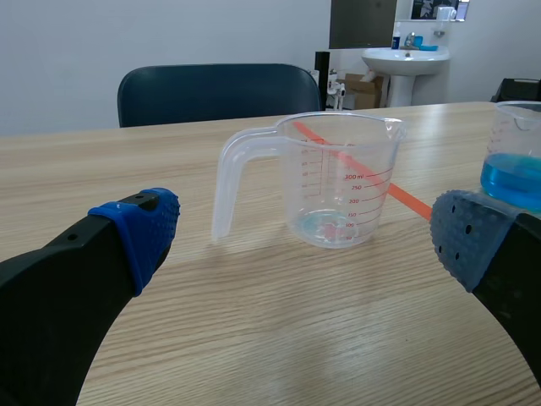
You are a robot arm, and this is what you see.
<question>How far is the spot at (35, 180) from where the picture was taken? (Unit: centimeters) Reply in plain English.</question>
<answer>The estimated depth of the spot at (35, 180) from the camera is 36 centimeters.</answer>
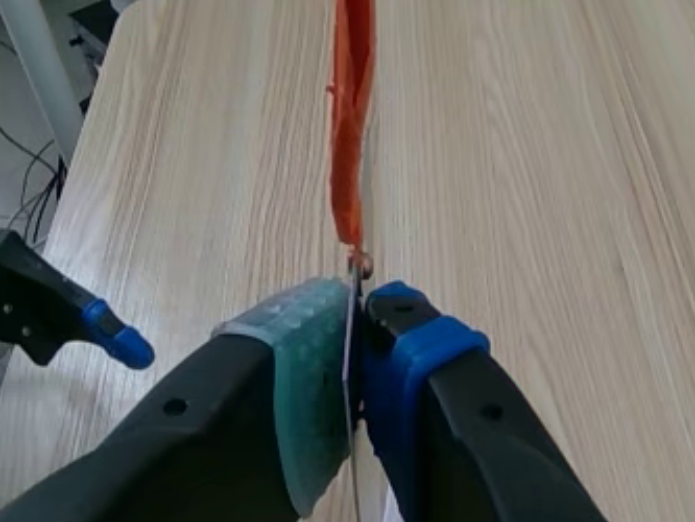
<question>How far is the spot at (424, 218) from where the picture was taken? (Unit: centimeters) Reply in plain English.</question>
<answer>The estimated depth of the spot at (424, 218) from the camera is 51 centimeters.</answer>
